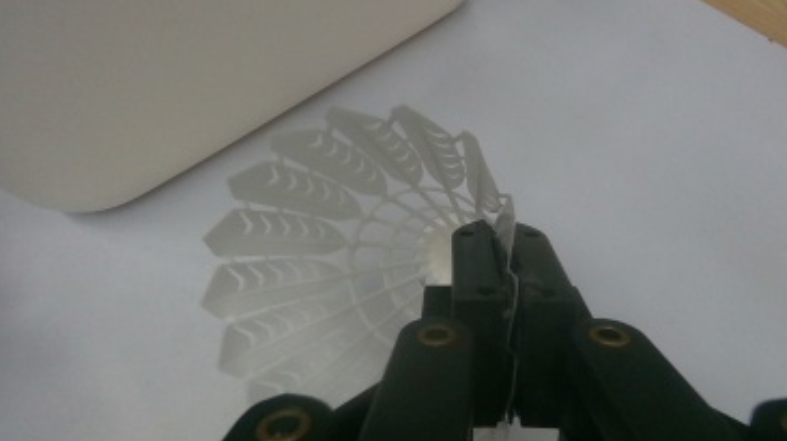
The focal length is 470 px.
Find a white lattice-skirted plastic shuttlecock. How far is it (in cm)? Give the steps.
Pixel: (334, 242)
Edge pixels: (220, 364), (446, 134)
Apparent size = √((446 − 220)² + (364 − 134)²) = 322 px
Actual size ≈ 11.6 cm
Depth = focal length × actual size ÷ apparent size = 470 × 11.6 ÷ 322 = 16.9 cm
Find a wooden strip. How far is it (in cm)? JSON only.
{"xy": [777, 13], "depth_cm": 32.3}
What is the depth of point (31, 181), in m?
0.158
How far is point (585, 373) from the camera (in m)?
0.067
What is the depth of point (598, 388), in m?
0.063
